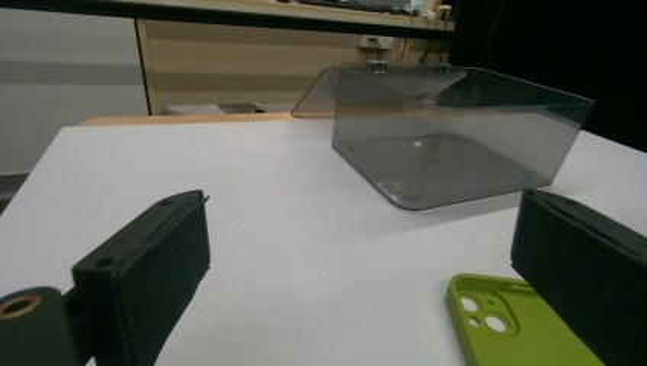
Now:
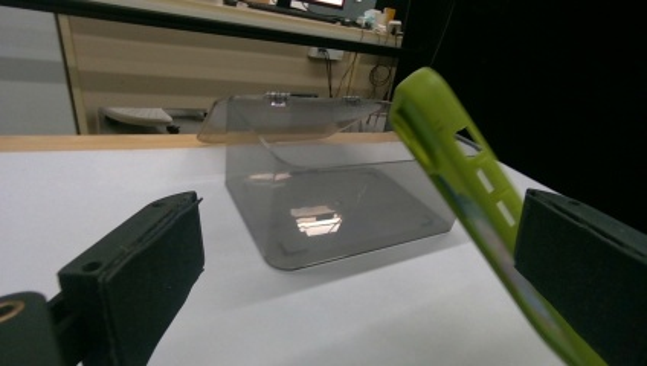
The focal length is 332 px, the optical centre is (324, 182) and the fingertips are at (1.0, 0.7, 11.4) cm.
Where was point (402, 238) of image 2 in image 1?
[508, 189]
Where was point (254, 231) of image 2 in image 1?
[373, 180]
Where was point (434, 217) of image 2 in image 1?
[531, 173]
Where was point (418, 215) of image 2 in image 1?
[516, 172]
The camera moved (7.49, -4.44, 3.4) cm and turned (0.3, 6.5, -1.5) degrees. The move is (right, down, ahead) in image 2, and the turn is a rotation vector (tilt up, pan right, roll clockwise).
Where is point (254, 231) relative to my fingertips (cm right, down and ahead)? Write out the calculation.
Same point in image 1: (373, 180)
Lens distortion: small
With the camera's turn undone = (373, 180) rotated by (-0.3, -6.5, 1.5) degrees = (335, 183)
Shift in x = 335 - 254 = 81 px
Pixels from centre = 335 - 324 = 11 px
Depth = (focal length * move right - pixels from centre * move ahead) / shift = (332 * 7.49 - 11 * 3.4) / 81 = (2486.68 - 37.4) / 81 = 2449.28 / 81 = 30.2 cm
Right of the camera = (x - centre x) * depth / focal length = (254 - 324) * 30.2 / 332 = -6.4 cm
Down from the camera = (y - centre y) * depth / focal length = (231 - 182) * 30.2 / 332 = 4.5 cm
From the fingertips = (right, down, depth) - fingertips = (-6.4, 4.5, 30.2) - (1.0, 0.7, 11.4) = (-7.4, 3.8, 18.8) cm
Would the fingertips close on that exact spot? no
